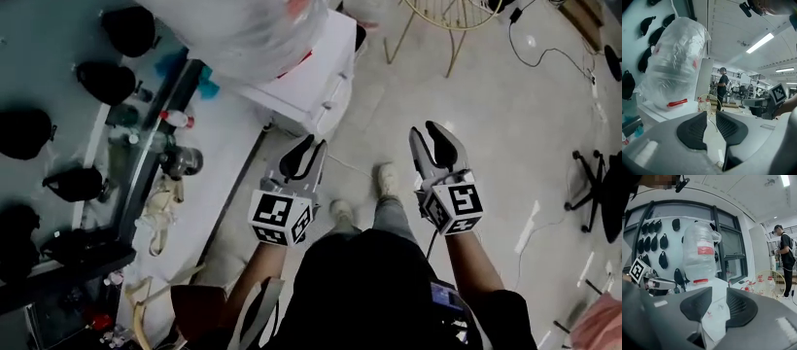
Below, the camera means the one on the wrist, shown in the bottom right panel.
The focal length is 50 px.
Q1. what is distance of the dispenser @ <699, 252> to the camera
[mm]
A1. 358 millimeters

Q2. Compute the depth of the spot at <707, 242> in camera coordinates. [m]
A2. 0.383 meters

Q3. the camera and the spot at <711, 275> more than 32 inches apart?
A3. No

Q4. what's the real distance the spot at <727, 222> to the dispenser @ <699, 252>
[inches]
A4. 68.3 inches

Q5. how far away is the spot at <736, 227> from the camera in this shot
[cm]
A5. 155.7 centimeters

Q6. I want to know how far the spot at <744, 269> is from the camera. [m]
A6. 1.505 meters

